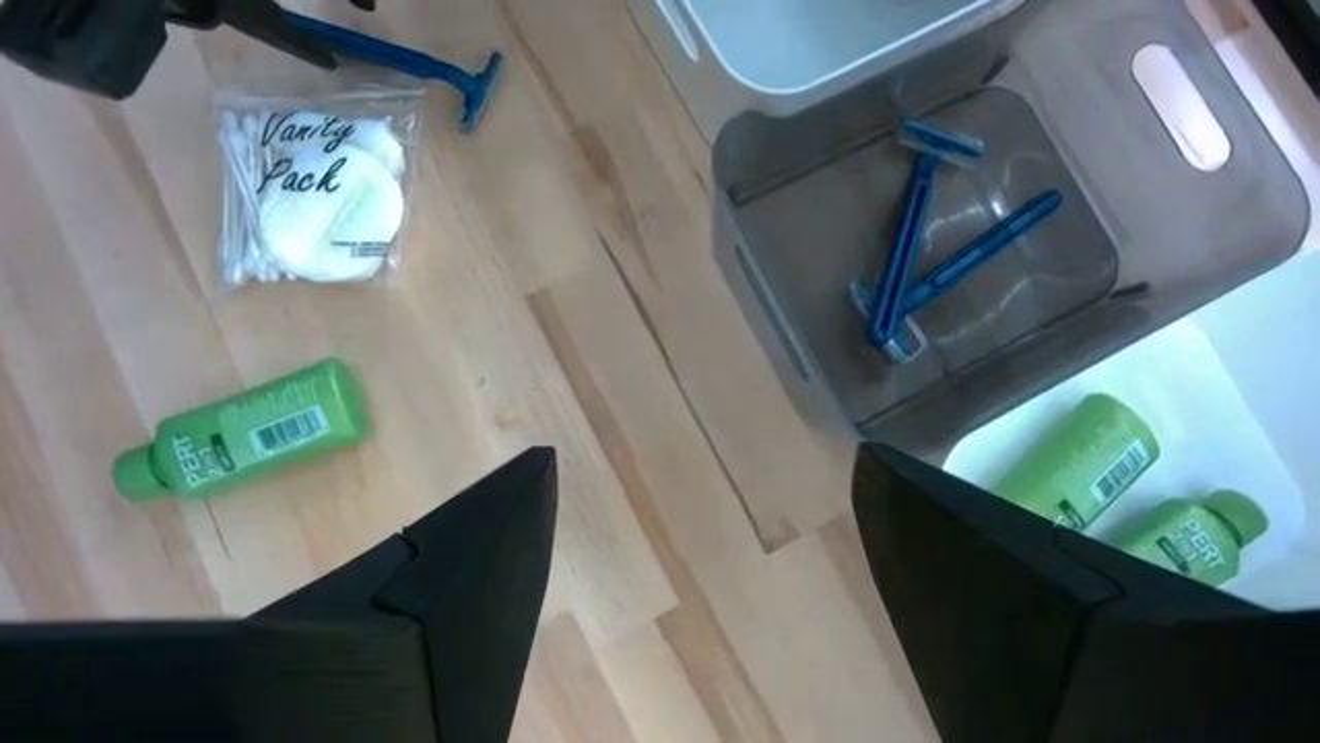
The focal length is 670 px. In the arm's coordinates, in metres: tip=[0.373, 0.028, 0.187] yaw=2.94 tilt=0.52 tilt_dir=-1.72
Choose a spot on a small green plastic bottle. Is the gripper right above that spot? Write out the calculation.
Small green plastic bottle: at (1189, 537)
Spot straight below the gripper: (692, 479)
Error right in the picture ≈ 0.207 m
Error up in the picture ≈ -0.024 m
Picture right, in the arm's axes = (cos(yaw), sin(yaw)) = (cos(2.94), sin(2.94)) = (-0.980, 0.200)
Picture up, in the arm's axes = (-sin(yaw), cos(yaw)) = (-0.200, -0.980)
Move = error right × picture right + error up × picture up = 0.207 × (-0.980, 0.200) + (-0.024) × (-0.200, -0.980) = (-0.198, 0.065) m
Goal = tip + move = (0.373, 0.028) + (-0.198, 0.065) = (0.175, 0.093) m
Distance to move = √((-0.198)² + 0.065²) = 0.208 m
Lined up (within 0.02 m)? 0.208 ≥ 0.02, so no
